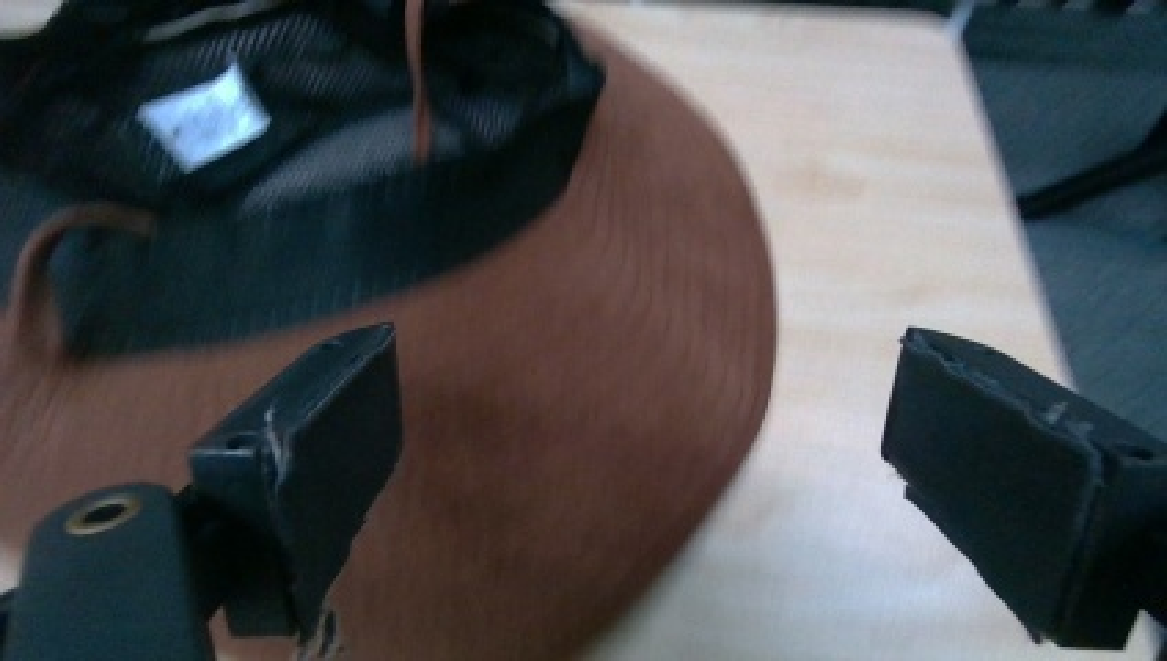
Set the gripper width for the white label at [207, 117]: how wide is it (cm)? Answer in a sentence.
In reality, the white label at [207, 117] is 4.2 cm wide.
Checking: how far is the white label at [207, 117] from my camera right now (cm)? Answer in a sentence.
The z-distance from the camera to the white label at [207, 117] is 25.0 cm.
